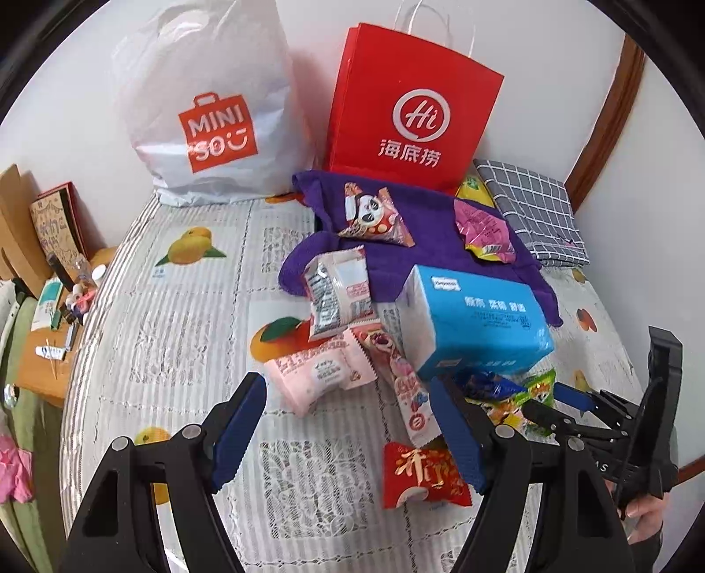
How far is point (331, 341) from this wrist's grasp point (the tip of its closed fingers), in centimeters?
9.6

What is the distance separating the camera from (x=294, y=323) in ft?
0.798

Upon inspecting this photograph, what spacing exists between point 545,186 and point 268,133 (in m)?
0.616

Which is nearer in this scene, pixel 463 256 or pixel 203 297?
pixel 203 297

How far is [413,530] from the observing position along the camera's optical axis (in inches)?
5.79

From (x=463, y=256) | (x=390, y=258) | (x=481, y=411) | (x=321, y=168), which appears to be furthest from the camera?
(x=321, y=168)

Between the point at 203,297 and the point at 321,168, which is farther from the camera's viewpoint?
the point at 321,168

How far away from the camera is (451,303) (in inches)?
8.46

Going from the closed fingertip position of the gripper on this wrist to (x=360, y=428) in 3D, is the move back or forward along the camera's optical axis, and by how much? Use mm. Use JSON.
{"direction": "forward", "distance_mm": 67}

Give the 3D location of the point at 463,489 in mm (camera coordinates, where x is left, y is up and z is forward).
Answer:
(-85, -133, 151)

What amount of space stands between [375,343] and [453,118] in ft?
1.116

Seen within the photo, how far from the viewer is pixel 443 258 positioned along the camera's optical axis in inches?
13.54

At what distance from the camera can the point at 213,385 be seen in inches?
7.57

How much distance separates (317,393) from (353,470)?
6.5cm

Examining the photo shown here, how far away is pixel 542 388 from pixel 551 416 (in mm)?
29

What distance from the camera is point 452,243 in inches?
14.61

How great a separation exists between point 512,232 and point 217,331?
1.505 ft

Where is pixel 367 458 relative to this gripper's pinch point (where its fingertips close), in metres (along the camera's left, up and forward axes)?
(-0.015, -0.080, 0.052)

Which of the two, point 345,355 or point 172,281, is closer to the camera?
point 345,355

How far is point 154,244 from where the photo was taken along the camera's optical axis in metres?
0.266

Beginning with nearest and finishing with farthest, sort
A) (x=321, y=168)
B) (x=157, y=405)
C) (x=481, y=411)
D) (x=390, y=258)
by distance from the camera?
(x=481, y=411)
(x=157, y=405)
(x=390, y=258)
(x=321, y=168)

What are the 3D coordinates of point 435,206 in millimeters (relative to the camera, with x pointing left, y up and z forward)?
(-144, 163, 408)

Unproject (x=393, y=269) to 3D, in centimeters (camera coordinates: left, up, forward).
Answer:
(-5.3, 4.2, 30.8)

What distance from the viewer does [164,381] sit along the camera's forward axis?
7.18 inches

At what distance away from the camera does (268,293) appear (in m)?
0.257

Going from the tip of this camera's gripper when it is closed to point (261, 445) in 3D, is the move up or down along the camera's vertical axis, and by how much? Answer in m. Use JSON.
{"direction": "down", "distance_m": 0.067}
